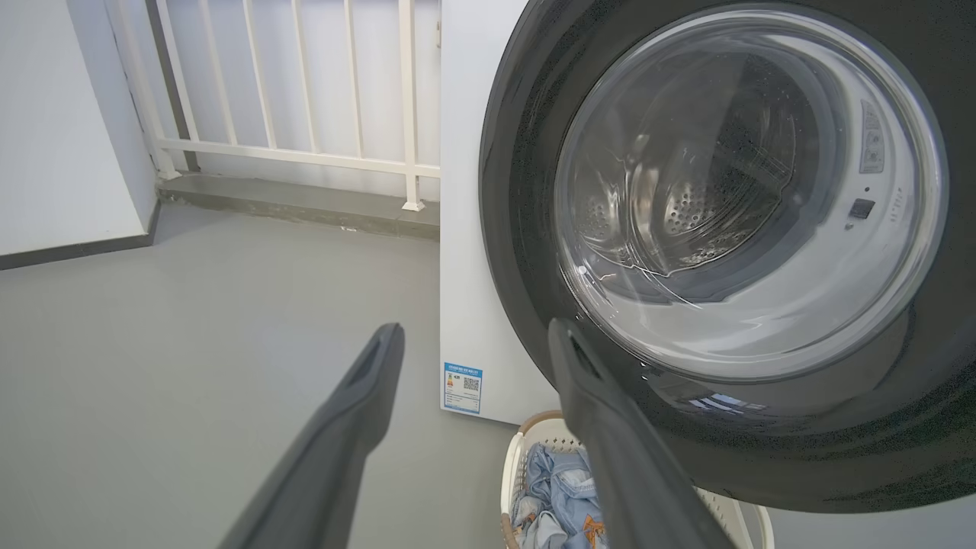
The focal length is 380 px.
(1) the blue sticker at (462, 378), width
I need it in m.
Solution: 0.061 m
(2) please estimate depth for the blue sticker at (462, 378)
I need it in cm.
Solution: 60.8 cm
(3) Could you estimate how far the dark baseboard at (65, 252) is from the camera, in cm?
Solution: 104.7 cm
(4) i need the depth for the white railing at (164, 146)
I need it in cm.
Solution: 139.4 cm
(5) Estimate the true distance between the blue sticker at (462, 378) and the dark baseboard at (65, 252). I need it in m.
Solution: 1.271 m
